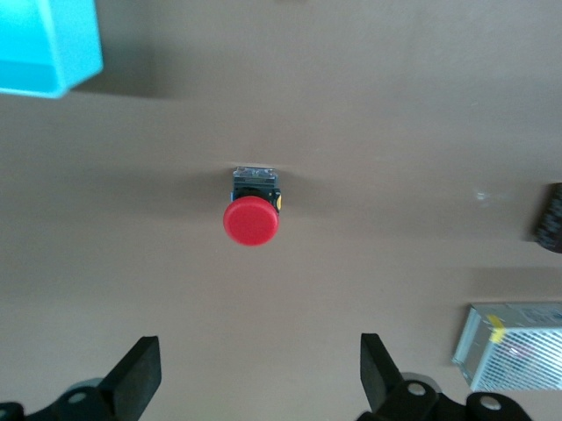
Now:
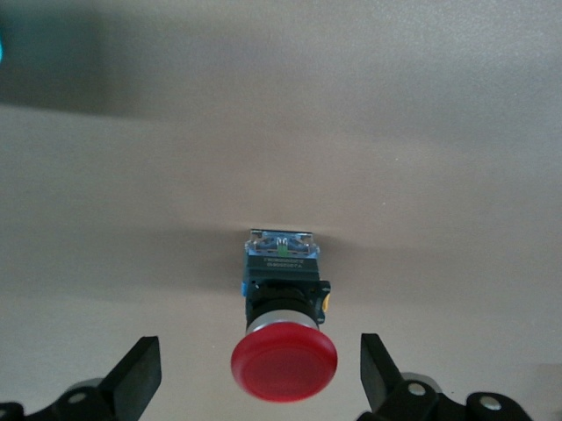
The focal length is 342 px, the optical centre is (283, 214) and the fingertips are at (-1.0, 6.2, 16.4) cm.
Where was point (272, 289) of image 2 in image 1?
[246, 190]
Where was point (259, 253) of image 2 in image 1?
[241, 176]
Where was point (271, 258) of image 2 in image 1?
[248, 178]
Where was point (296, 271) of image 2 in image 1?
[261, 184]
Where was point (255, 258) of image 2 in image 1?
[238, 178]
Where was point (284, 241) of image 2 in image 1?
[256, 172]
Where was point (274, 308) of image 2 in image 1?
[248, 195]
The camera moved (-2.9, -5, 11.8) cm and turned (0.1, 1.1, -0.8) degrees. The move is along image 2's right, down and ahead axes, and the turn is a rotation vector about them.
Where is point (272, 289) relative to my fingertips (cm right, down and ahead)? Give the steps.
In image 1: (246, 190)
Lens distortion: small
With the camera's turn undone = (246, 190) rotated by (-0.1, -1.1, 0.8) degrees = (240, 190)
Disparity in y = 190 - 289 = -99 px
Pixels from centre = 190 - 214 = -24 px
Depth = (focal length · move down - pixels from centre · move ahead) / disparity = (342 · (-5) - (-24) · 11.8) / (-99) = (-1710 - (-283.2)) / (-99) = -1426.8 / (-99) = 14.4 cm
Right of the camera = (x - centre x) · depth / focal length = (272 - 283) · 14.4 / 342 = -0.5 cm
Down from the camera = (y - centre y) · depth / focal length = (289 - 214) · 14.4 / 342 = 3.2 cm
Offset = (right, down, depth) - fingertips = (-0.5, 3.2, 14.4) - (-1.0, 6.2, 16.4) = (0.5, -3.0, -2.0) cm
Between the fingers? no
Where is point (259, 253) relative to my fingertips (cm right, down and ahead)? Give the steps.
In image 1: (241, 176)
Lens distortion: small
With the camera's turn undone = (241, 176) rotated by (-0.1, -1.1, 0.8) degrees = (235, 176)
Disparity in y = 176 - 253 = -77 px
Pixels from centre = 176 - 214 = -38 px
Depth = (focal length · move down - pixels from centre · move ahead) / disparity = (342 · (-5) - (-38) · 11.8) / (-77) = (-1710 - (-448.4)) / (-77) = -1261.6 / (-77) = 16.4 cm
Right of the camera = (x - centre x) · depth / focal length = (259 - 283) · 16.4 / 342 = -1.2 cm
Down from the camera = (y - centre y) · depth / focal length = (253 - 214) · 16.4 / 342 = 1.9 cm
Offset = (right, down, depth) - fingertips = (-1.2, 1.9, 16.4) - (-1.0, 6.2, 16.4) = (-0.2, -4.3, 0.0) cm
Between the fingers? no
